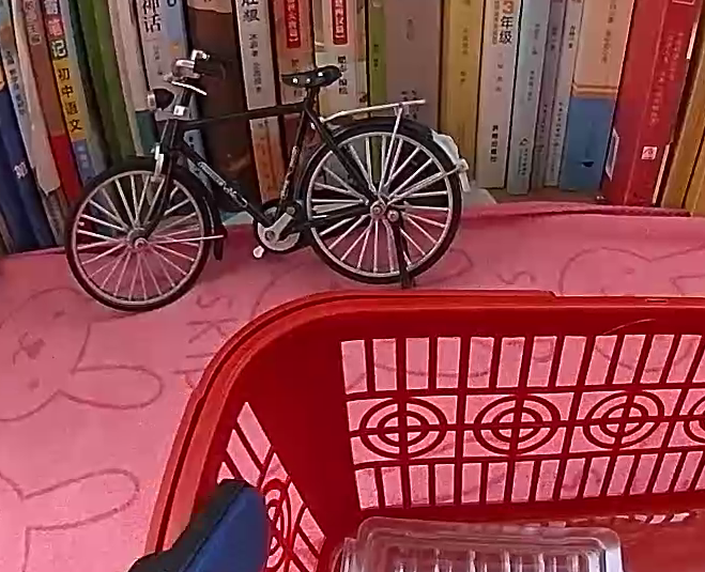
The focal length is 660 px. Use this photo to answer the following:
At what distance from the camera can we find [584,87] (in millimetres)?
296

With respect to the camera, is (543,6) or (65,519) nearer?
(65,519)

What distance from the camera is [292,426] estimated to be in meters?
0.165

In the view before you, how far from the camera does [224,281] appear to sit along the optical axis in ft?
0.963

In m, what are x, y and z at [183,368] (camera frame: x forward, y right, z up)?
(0.259, -0.069, -0.032)

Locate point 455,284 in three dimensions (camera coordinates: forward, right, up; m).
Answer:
(0.287, 0.045, 0.000)

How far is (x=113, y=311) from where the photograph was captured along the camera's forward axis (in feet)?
0.943

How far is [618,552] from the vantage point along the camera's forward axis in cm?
17.9

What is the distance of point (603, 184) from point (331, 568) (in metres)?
0.238

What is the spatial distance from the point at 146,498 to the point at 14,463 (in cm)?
6.3

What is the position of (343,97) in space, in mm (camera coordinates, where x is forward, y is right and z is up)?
(302, -6, 88)

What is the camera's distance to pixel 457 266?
29.4 cm

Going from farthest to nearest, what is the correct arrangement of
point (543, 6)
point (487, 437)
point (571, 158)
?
point (571, 158), point (543, 6), point (487, 437)

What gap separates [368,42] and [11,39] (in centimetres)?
16.5

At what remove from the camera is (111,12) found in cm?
26.2

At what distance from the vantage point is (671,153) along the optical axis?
28.7 cm

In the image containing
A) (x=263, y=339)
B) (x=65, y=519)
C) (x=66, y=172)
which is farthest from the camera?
(x=66, y=172)

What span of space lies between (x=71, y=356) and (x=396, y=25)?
0.210 m

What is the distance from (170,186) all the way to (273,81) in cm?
6.8

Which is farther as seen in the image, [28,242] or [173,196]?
[28,242]

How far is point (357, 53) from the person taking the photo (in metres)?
0.291

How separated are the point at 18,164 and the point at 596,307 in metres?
0.266

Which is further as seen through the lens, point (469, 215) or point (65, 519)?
point (469, 215)
